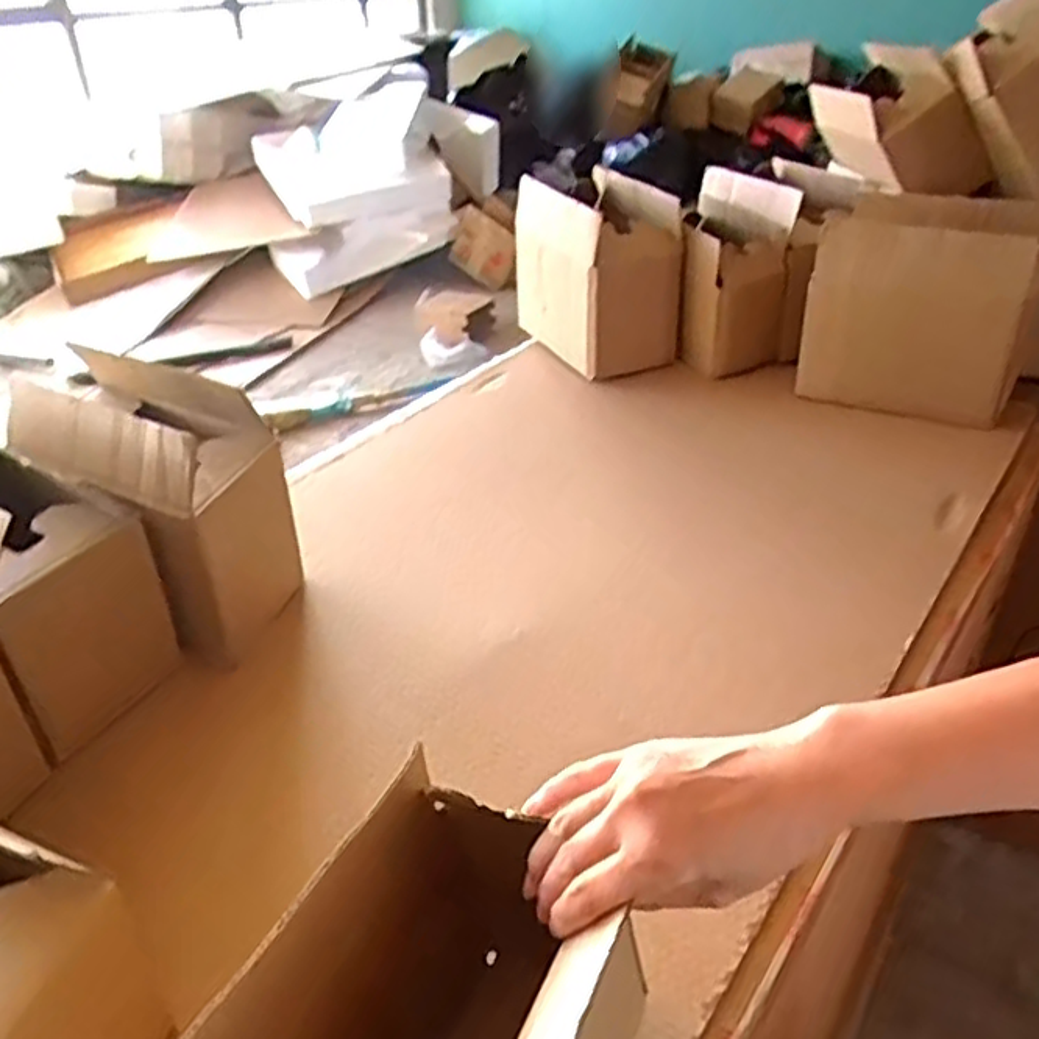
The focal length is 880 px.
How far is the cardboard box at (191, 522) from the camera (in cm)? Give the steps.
Edge pixels: (16, 374), (253, 642)
True size ≈ 32.1 cm
Apparent size = √((253 − 16)² + (642 − 374)²) = 358 px
Distance from the camera = focal length × true size / apparent size = 880 × 32.1 / 358 = 78.9 cm
